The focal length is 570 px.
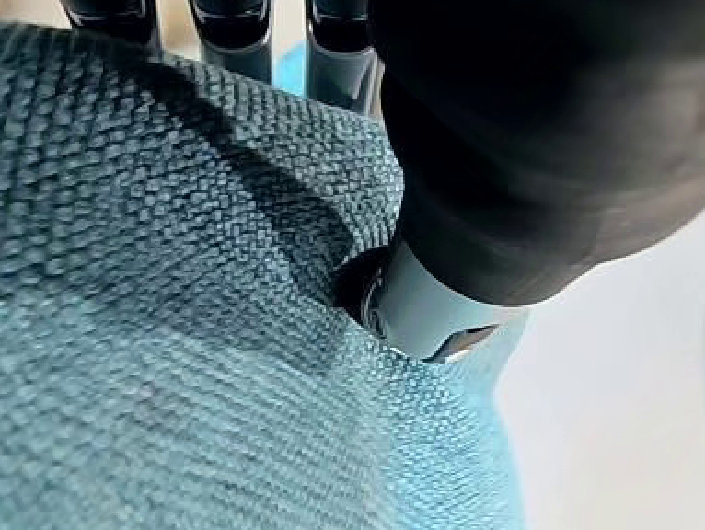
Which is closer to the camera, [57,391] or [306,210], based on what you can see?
[57,391]

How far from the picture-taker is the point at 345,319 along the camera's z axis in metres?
0.103

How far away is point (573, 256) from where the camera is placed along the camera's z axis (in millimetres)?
72

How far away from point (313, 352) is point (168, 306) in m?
0.027

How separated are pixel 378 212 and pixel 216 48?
0.176ft

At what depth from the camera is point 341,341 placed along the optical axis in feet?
0.336

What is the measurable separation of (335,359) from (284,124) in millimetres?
42

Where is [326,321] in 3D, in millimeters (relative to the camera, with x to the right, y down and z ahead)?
(-5, 10, 100)

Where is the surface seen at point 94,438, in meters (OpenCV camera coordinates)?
(-0.037, 0.025, 0.079)

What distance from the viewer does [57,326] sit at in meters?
0.080

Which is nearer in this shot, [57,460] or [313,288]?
[57,460]

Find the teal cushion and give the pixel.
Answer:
[15,411]

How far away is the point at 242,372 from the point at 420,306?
0.029 m

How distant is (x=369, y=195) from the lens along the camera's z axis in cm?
10.9

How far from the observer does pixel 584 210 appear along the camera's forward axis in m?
0.066

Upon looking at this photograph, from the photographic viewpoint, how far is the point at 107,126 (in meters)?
0.081

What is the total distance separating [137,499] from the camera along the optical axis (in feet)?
0.265
